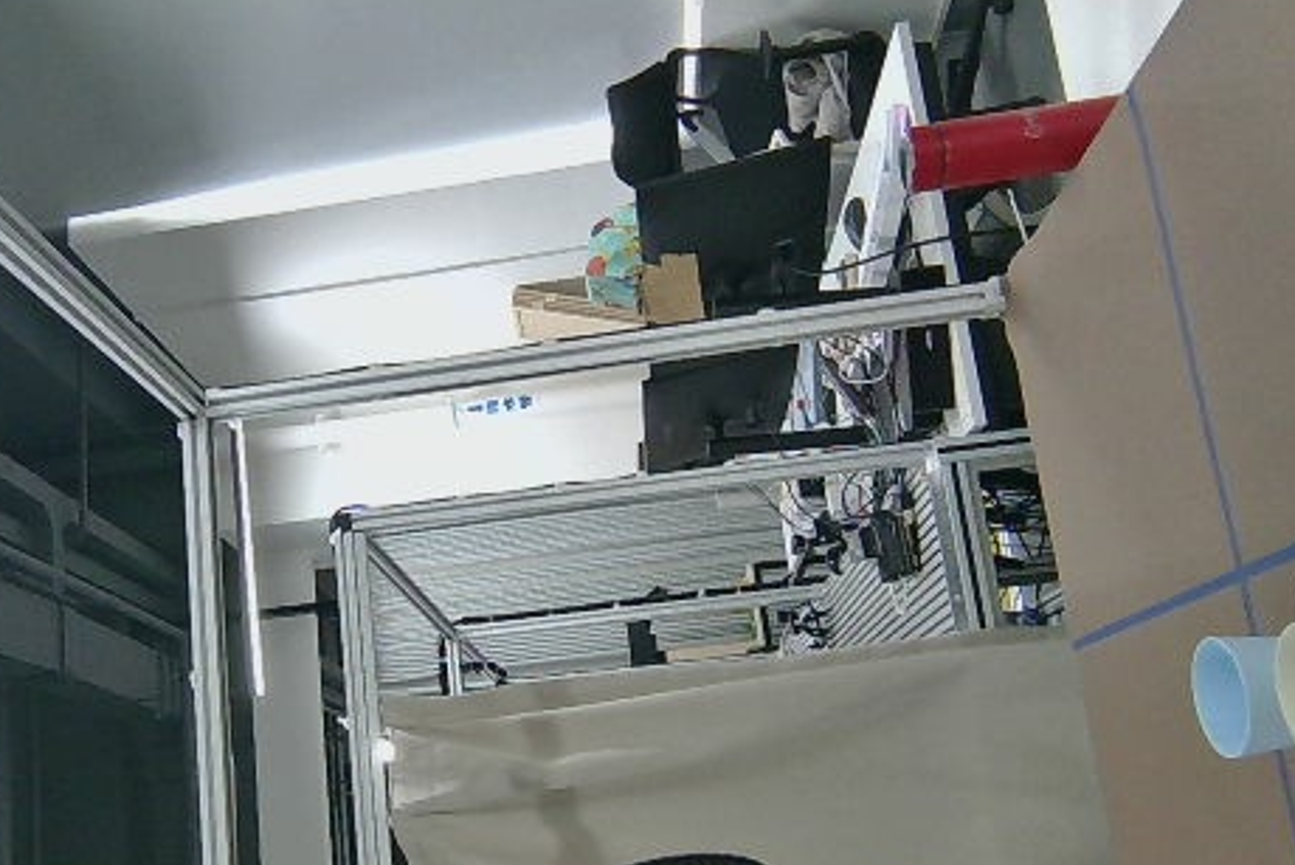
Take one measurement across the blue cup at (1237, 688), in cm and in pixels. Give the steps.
Physical size ~ 7.1 cm
Endpoints: (1230, 637), (1247, 754)
Size in the image = sqrt((1247 - 1230)**2 + (754 - 637)**2) = 118 px
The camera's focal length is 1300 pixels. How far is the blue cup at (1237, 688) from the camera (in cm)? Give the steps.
Distance = focal length * physical size / size in the image = 1300 * 7.1 / 118 = 78.2 cm
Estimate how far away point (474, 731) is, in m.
1.986
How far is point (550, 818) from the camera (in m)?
1.953
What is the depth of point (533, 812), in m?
1.958
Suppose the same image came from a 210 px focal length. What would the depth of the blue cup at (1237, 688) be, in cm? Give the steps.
Distance = focal length * physical size / size in the image = 210 * 7.1 / 118 = 12.6 cm
